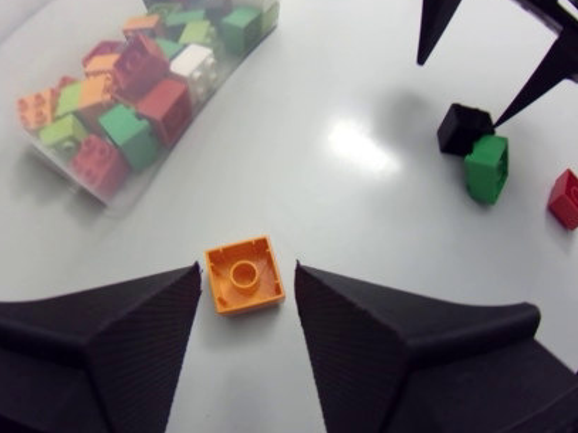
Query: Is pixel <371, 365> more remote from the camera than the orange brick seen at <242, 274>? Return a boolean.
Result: false
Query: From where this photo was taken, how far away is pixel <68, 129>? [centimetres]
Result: 11.1
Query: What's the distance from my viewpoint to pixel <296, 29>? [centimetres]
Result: 26.1
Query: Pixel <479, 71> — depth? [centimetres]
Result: 24.7
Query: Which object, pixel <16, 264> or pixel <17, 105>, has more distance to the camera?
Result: pixel <16, 264>
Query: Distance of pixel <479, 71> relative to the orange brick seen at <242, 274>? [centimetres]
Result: 27.9
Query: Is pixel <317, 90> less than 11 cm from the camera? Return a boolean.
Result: false
